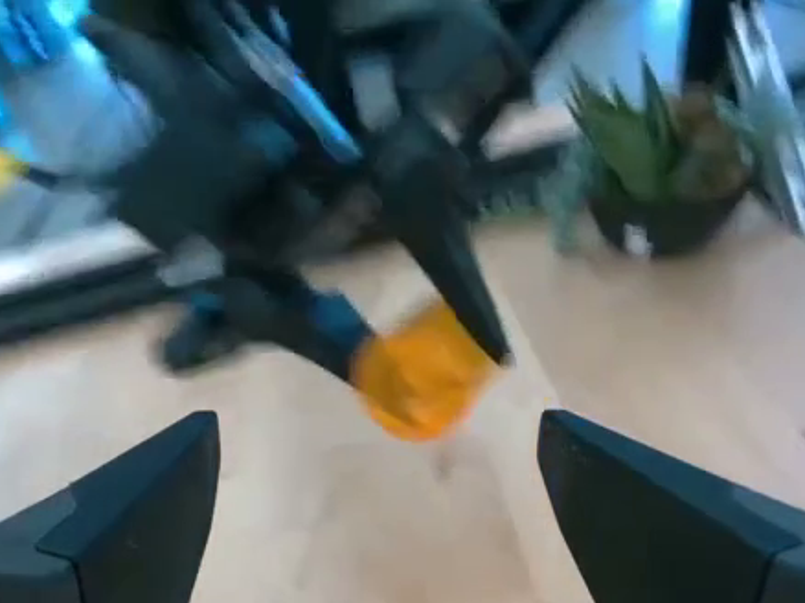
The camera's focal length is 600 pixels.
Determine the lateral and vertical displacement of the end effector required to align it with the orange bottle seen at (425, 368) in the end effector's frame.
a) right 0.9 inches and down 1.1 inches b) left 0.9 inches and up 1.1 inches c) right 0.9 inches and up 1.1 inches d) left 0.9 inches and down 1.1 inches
a
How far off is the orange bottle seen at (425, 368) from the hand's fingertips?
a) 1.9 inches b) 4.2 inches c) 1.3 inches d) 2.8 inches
b
